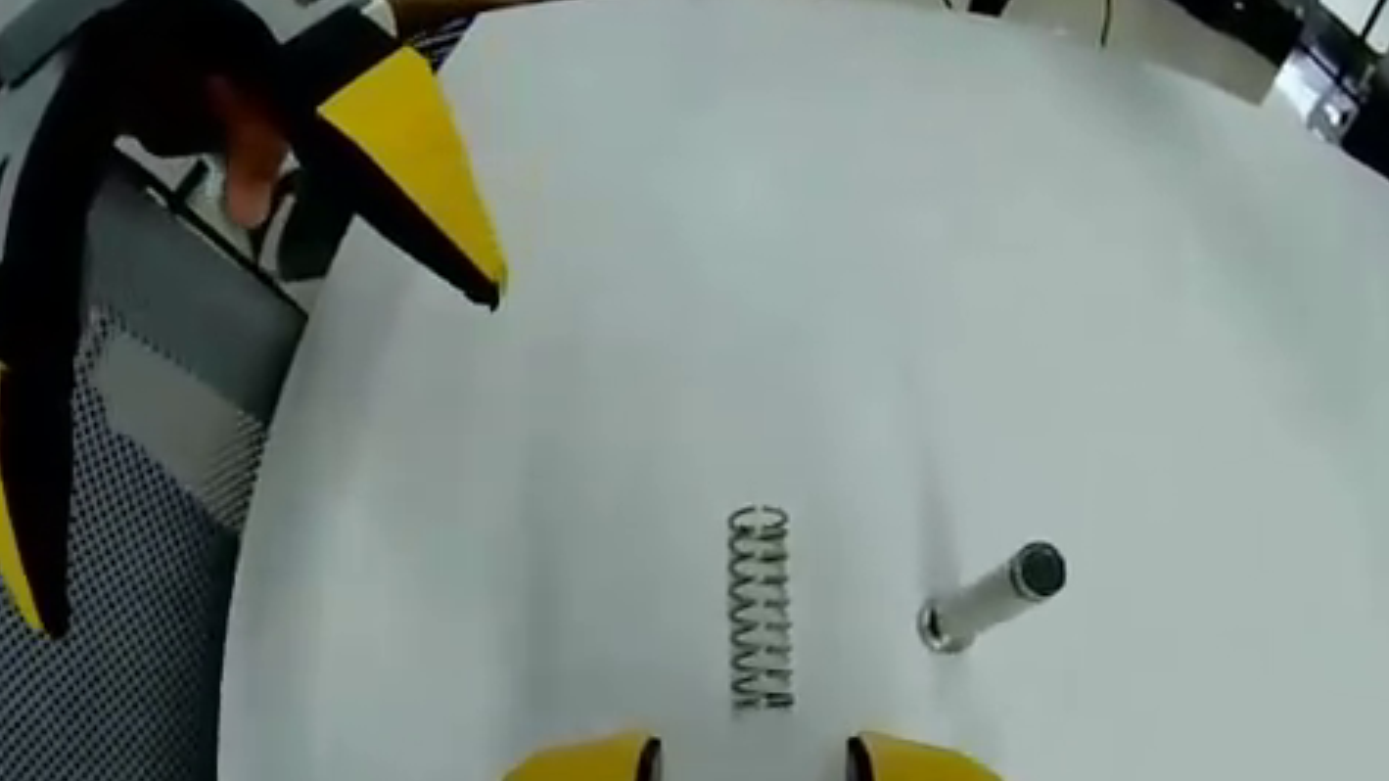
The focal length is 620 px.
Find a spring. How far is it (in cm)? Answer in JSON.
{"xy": [756, 527], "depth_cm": 16.9}
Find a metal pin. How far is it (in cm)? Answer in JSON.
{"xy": [1032, 576], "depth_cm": 10.6}
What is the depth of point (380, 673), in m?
0.148
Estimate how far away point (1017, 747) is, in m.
0.143
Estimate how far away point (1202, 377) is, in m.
0.198
